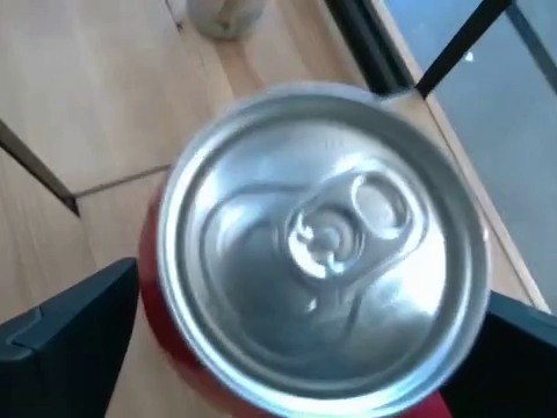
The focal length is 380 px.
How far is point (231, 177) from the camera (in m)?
0.07
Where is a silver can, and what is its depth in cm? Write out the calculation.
Location: (323, 260)
Opposite edges: (190, 345), (453, 170)
Apparent size = √((453 - 190)² + (345 - 170)²) = 316 px
Real size ≈ 5.8 cm
Distance = focal length · real size / apparent size = 380 · 5.8 / 316 = 7.0 cm
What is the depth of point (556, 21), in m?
1.42
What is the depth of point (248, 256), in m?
0.07
